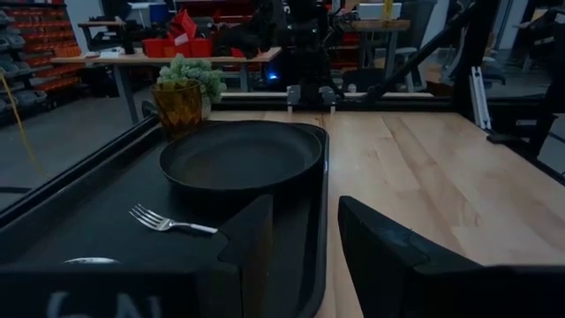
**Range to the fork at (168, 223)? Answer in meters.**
0.344 metres.

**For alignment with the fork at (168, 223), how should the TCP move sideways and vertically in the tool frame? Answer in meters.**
0.151 metres left, 0.132 metres down.

